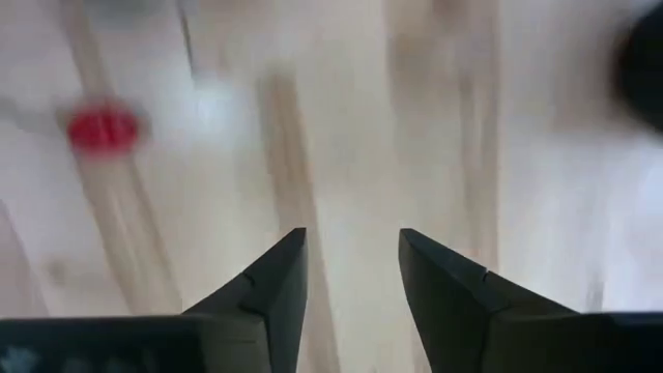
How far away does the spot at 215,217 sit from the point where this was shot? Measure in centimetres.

about 16.0 centimetres

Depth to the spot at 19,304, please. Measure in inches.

about 6.0 inches

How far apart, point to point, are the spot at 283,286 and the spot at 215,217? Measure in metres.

about 0.103 metres

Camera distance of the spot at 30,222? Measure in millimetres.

about 146 millimetres

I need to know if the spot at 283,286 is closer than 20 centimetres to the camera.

yes

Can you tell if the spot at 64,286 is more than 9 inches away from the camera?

no

